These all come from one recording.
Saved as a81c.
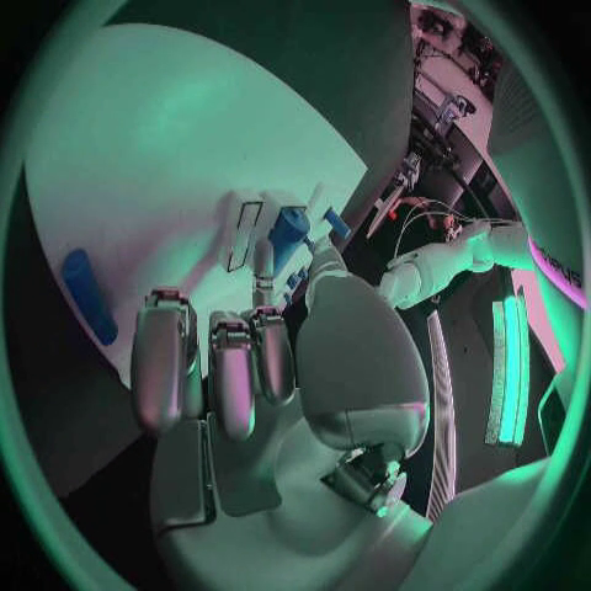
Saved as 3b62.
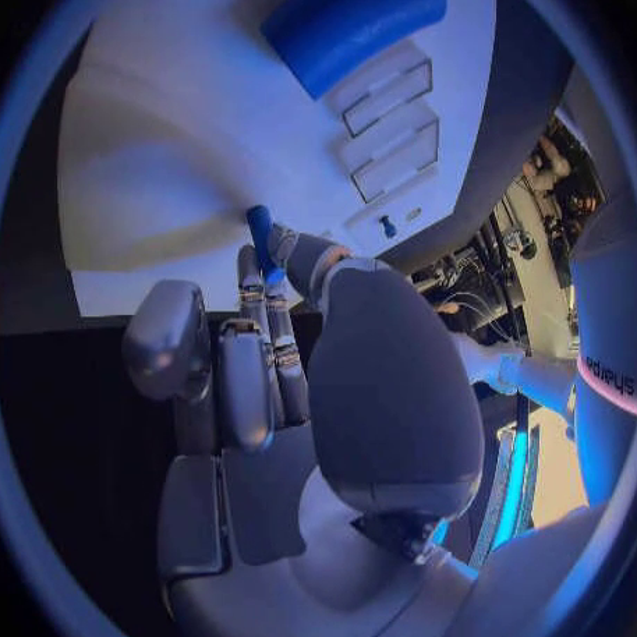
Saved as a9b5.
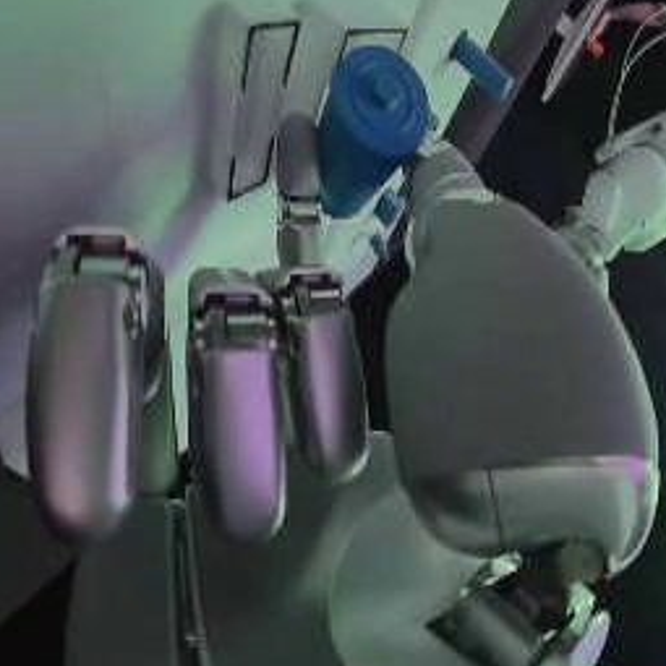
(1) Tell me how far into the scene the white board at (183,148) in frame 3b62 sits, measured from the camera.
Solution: Approx. 0.067 m.
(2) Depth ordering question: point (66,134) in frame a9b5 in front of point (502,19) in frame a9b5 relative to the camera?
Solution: Yes.
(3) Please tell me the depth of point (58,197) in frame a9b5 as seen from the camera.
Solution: Approx. 0.079 m.
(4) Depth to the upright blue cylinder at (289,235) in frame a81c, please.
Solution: Approx. 0.132 m.
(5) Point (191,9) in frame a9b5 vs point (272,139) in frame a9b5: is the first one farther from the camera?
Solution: No.
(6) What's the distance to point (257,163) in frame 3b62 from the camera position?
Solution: Approx. 0.098 m.
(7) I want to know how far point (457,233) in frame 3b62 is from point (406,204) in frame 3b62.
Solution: Approx. 0.350 m.
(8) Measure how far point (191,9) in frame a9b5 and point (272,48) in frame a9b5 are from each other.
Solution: Approx. 0.025 m.
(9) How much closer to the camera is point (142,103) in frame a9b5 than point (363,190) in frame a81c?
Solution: 0.265 m.
